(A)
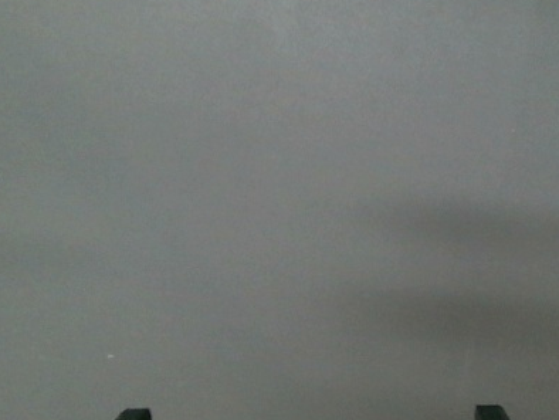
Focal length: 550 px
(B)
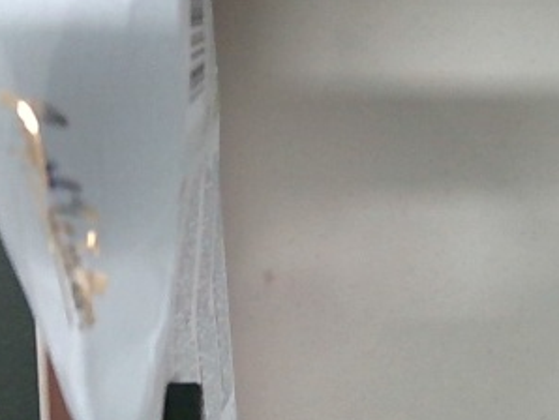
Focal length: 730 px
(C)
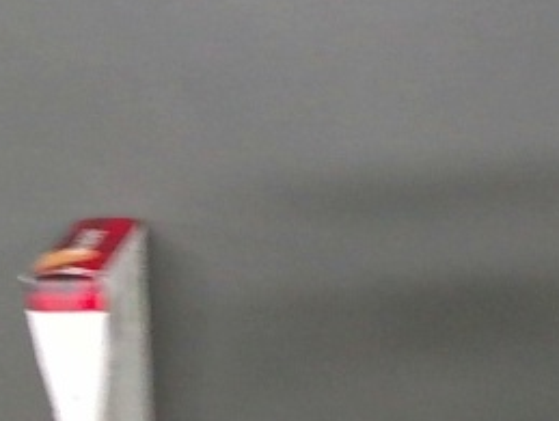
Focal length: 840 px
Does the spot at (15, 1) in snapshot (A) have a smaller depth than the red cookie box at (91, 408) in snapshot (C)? No
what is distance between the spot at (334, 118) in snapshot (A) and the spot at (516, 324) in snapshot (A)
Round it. About 27 cm
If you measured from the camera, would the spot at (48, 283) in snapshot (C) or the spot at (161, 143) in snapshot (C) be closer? The spot at (48, 283) in snapshot (C)
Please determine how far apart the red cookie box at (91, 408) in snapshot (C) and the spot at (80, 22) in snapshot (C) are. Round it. About 23 cm
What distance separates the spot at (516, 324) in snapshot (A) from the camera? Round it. About 52 cm
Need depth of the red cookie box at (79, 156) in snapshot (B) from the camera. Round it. About 9 cm
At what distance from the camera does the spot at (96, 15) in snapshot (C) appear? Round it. About 51 cm
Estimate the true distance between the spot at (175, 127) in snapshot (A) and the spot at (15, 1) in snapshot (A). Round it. About 18 cm
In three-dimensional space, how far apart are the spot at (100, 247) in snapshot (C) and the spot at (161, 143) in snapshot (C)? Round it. About 8 cm
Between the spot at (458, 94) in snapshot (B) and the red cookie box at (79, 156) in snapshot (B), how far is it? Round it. About 15 cm
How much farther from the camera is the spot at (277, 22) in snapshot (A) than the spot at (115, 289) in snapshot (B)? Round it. 40 cm
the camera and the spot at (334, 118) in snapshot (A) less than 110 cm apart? Yes
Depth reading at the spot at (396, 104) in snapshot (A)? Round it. About 49 cm
